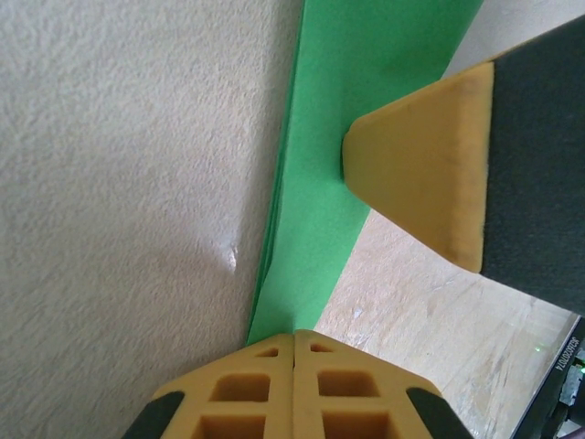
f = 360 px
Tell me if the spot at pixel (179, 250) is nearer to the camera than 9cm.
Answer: Yep
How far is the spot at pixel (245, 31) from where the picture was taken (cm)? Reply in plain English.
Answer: 6.8cm, roughly.
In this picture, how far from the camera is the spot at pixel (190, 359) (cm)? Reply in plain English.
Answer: Roughly 7.7cm.
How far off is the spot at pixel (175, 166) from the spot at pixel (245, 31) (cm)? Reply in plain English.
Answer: roughly 3.0cm
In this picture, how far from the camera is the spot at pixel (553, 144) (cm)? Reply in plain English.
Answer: Approximately 5.3cm.
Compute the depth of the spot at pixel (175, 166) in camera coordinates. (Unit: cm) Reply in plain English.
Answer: Close to 6.6cm.
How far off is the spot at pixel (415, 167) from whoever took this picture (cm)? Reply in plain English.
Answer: Close to 6.8cm.
